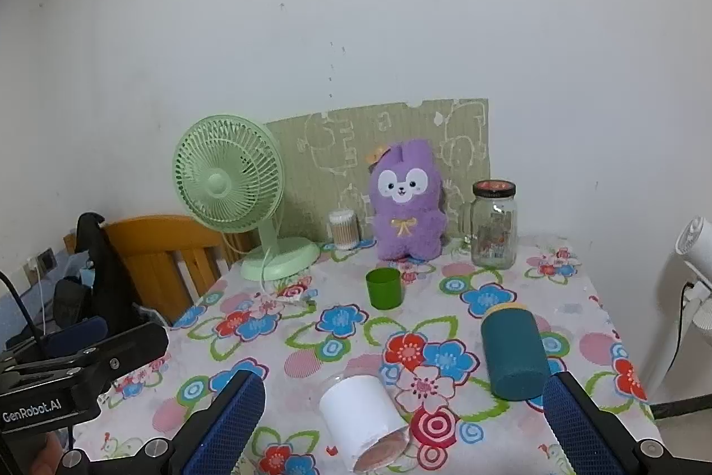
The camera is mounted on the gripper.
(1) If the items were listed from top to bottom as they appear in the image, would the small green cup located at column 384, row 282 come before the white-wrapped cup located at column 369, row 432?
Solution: yes
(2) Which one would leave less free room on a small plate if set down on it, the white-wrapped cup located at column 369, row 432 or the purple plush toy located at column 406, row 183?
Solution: the purple plush toy
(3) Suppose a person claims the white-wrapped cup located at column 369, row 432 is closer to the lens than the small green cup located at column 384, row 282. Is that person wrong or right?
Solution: right
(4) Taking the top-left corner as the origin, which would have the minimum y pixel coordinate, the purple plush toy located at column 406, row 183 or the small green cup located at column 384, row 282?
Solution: the purple plush toy
